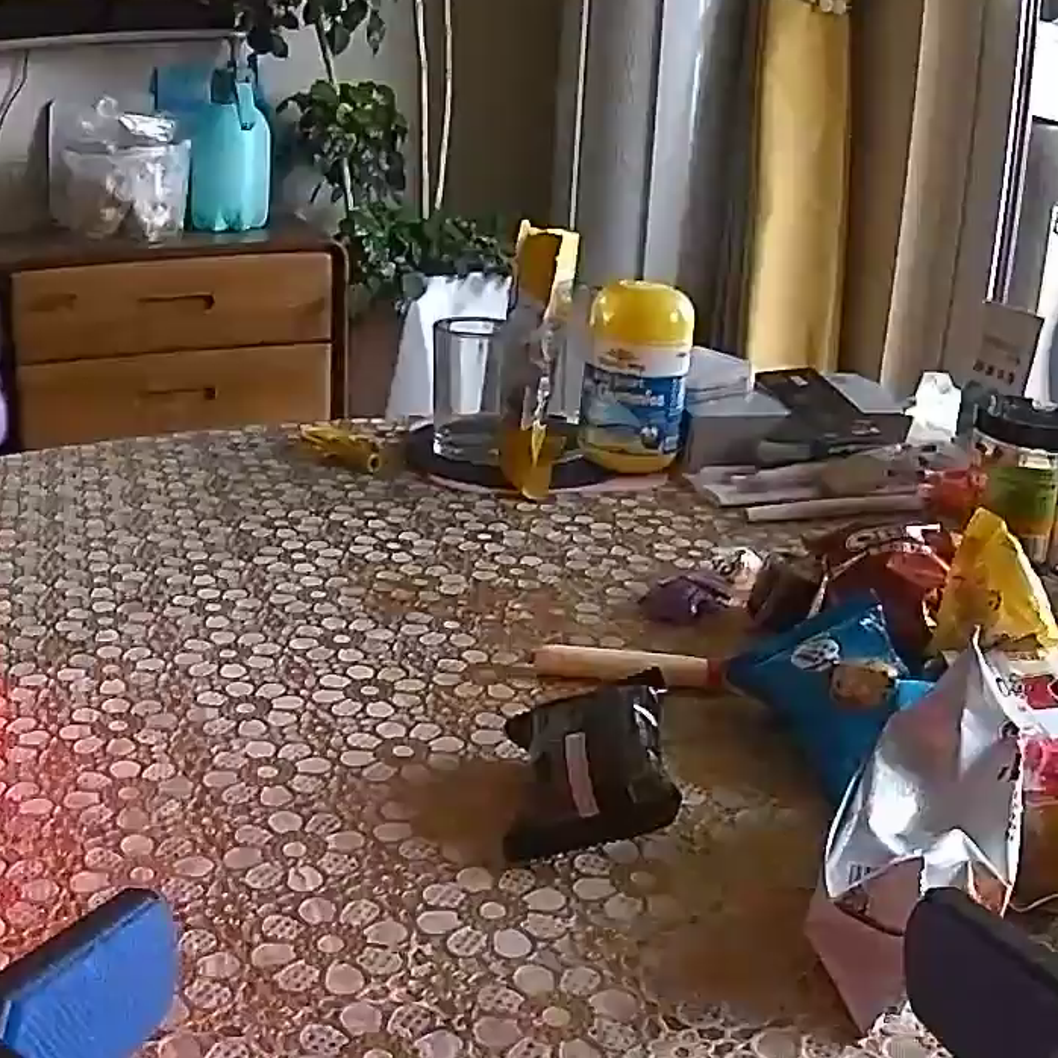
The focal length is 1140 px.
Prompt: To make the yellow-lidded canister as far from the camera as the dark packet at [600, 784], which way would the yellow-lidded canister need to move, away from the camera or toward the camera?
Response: toward the camera

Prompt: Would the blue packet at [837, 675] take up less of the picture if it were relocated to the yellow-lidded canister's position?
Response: yes

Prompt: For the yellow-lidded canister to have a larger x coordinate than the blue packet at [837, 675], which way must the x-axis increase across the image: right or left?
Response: left

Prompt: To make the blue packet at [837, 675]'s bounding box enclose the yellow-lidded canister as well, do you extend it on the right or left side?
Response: left

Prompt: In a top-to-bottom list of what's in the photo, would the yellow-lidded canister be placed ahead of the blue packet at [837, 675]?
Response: yes

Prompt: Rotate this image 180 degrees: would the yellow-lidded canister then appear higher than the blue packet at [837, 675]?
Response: no

